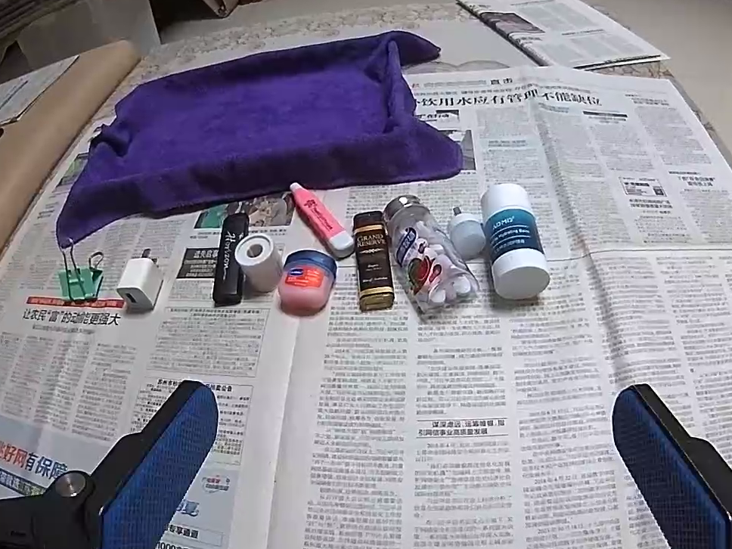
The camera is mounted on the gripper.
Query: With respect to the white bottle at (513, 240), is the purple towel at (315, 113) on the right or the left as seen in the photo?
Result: Left.
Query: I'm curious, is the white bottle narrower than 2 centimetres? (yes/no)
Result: No.
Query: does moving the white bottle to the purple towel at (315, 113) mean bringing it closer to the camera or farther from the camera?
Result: Farther.
